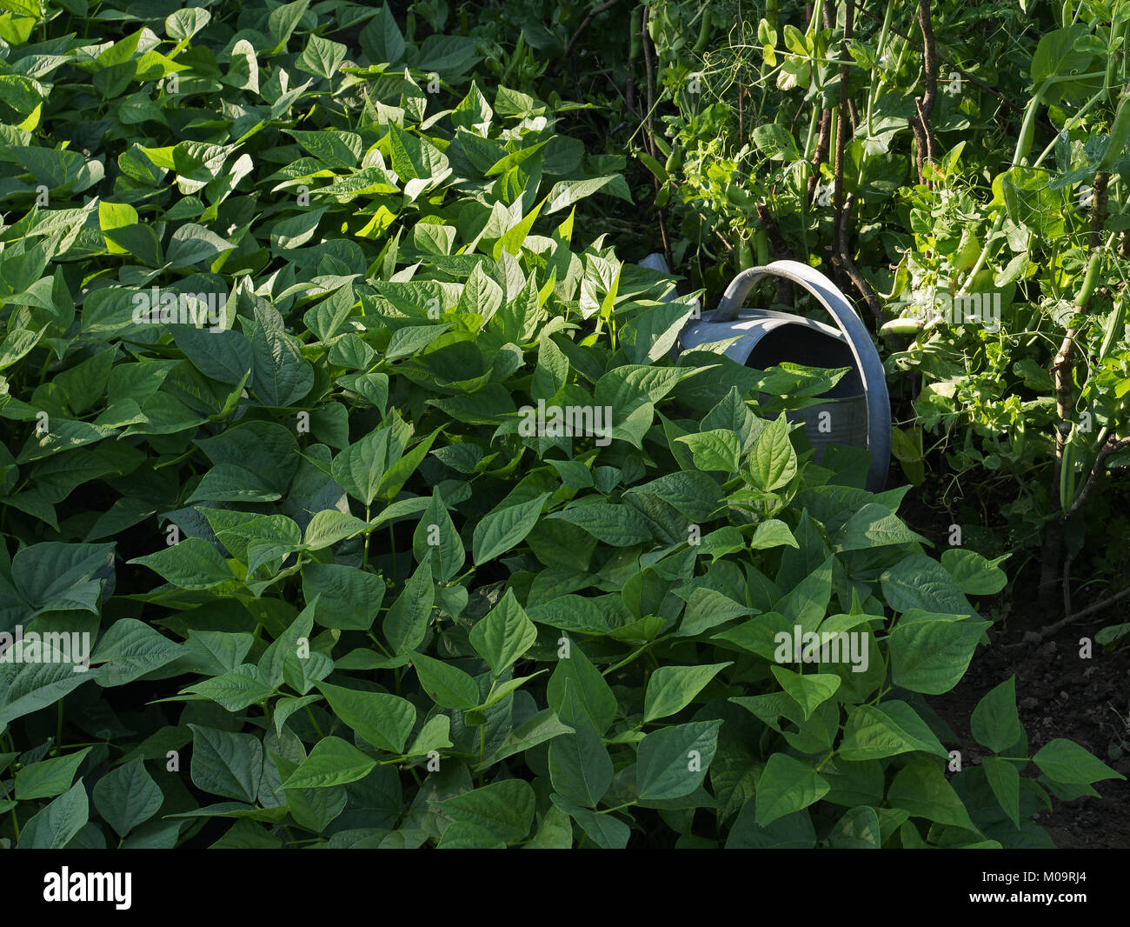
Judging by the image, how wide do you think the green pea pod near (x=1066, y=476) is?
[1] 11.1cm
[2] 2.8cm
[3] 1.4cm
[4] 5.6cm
3
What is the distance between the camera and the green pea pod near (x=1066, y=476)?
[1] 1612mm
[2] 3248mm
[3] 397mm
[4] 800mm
1
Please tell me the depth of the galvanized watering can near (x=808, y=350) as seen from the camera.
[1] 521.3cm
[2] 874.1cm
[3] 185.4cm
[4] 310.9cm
3
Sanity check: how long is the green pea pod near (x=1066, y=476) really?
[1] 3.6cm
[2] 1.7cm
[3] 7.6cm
3
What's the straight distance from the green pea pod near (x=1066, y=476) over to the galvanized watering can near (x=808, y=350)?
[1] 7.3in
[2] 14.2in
2
